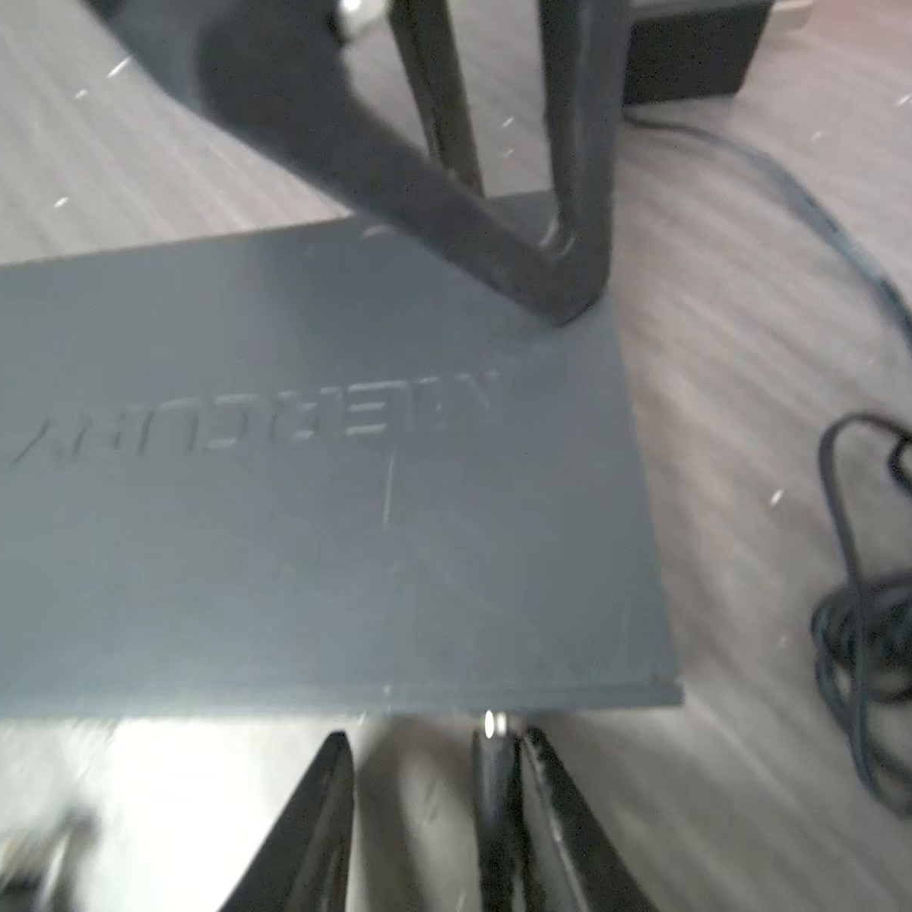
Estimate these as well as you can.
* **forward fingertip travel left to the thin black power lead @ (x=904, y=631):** 0.4 inches
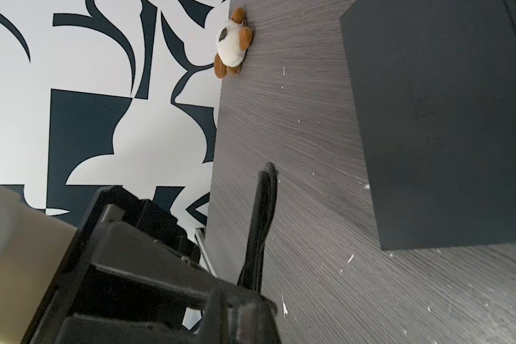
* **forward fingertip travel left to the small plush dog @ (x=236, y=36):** 16.7 inches
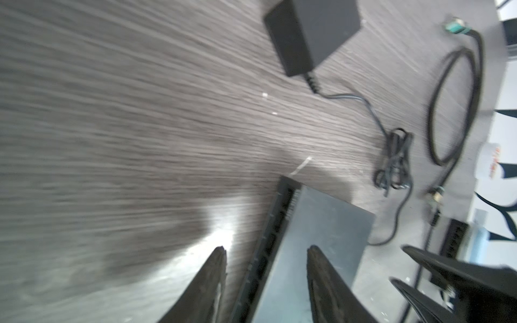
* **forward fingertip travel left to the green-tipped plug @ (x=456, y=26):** 8.3 inches
